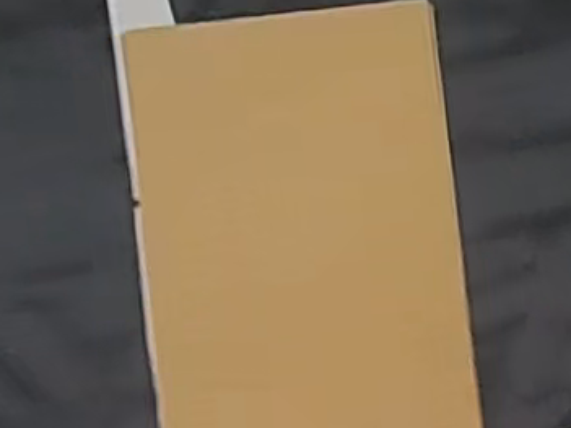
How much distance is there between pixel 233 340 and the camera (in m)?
0.497

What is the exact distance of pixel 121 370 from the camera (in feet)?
1.693

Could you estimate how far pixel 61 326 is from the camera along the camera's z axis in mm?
517

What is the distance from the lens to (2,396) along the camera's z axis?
20.13 inches

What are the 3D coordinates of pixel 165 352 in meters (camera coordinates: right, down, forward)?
(-0.056, 0.068, 0.501)

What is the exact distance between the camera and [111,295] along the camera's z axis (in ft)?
1.696

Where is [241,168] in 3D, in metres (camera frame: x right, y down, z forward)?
(-0.020, -0.023, 0.506)

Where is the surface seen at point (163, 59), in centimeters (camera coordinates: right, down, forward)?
(-5.8, -7.7, 51.3)

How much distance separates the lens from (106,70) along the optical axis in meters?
0.525

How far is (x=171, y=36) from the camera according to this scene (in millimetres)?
513

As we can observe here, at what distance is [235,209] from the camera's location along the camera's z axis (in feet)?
1.658

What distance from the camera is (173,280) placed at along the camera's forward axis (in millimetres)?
504

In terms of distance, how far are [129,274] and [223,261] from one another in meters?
0.049
